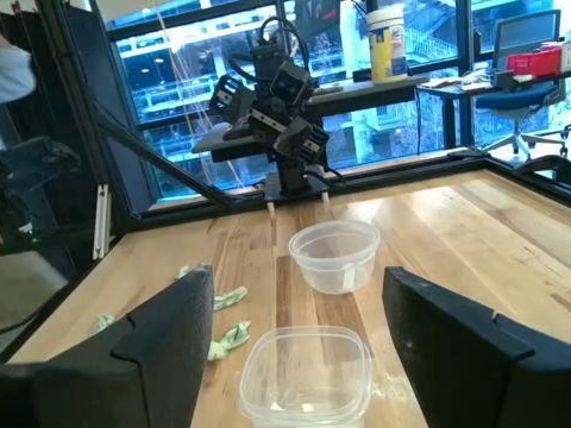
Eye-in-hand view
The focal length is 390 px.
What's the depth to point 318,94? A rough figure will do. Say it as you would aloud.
one hundred thirty-six centimetres

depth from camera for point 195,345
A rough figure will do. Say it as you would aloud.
nine centimetres

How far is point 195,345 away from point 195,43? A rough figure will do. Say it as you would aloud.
three hundred sixty-six centimetres

